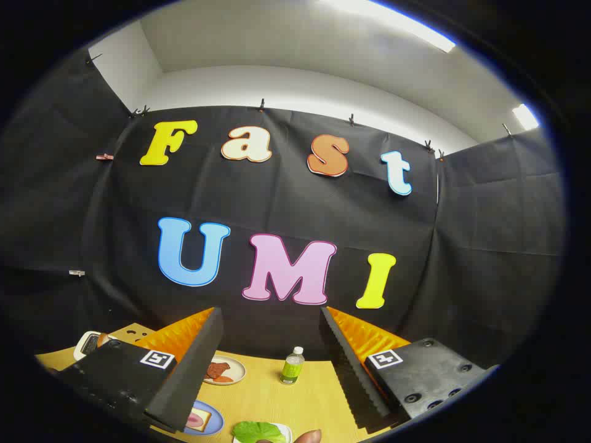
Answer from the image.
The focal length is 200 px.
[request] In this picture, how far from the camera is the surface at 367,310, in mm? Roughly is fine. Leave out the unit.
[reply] 814
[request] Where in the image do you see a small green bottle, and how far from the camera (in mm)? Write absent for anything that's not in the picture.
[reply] 292,365, 479 millimeters
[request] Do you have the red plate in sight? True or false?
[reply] false
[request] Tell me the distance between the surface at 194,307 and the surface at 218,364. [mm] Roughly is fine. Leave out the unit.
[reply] 318
